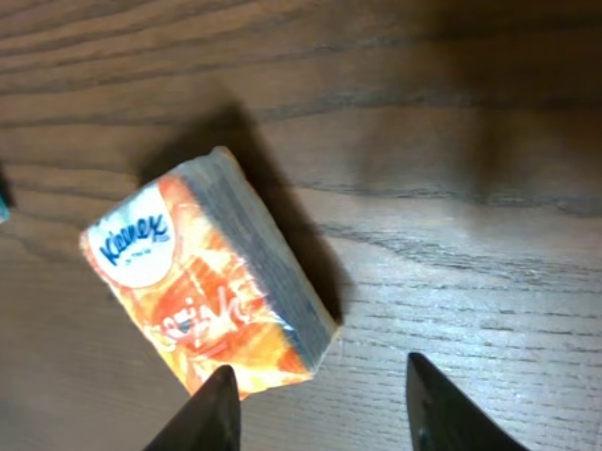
- For a grab at the centre of this view, which way should the robot correct to get the orange Kleenex tissue pack located at 187,252, left or right?
Options: left | right
- left
- Which way should the camera turn, right or left, for the orange Kleenex tissue pack located at 187,252 to leave the frame before whatever is at the centre of the current view does?
Options: left | right
- right
